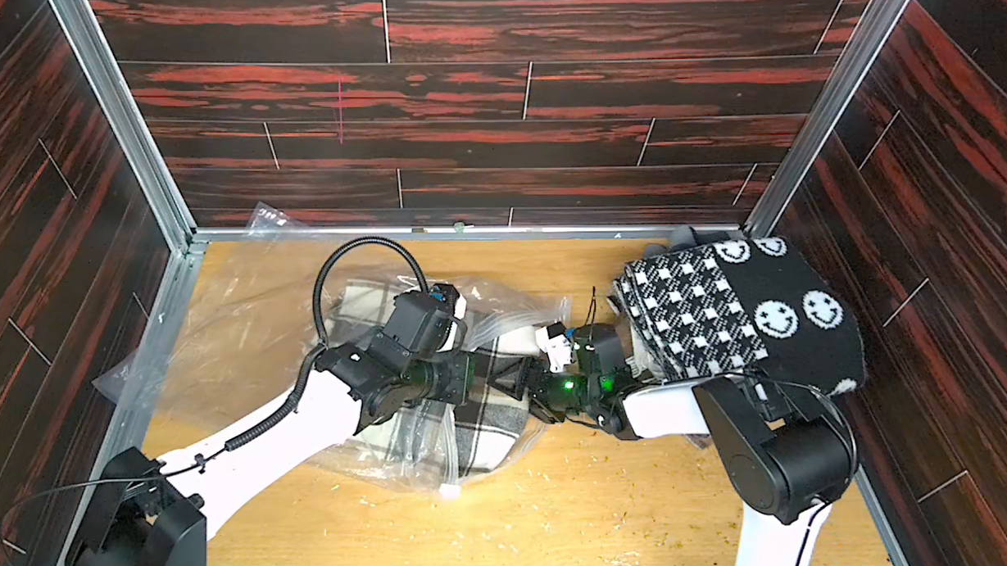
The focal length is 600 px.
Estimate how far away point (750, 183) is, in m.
1.168
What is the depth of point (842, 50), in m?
0.950
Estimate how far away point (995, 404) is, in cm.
72.1
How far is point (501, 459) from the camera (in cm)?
90.7
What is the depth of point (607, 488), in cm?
90.4
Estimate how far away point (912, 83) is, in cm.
85.1
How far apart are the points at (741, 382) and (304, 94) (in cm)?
78.2
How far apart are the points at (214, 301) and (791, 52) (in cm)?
107.3
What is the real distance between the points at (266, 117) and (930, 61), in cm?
99.2
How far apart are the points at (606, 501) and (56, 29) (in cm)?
106.2
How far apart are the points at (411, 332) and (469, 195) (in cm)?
60.3
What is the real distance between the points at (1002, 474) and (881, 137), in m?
0.490
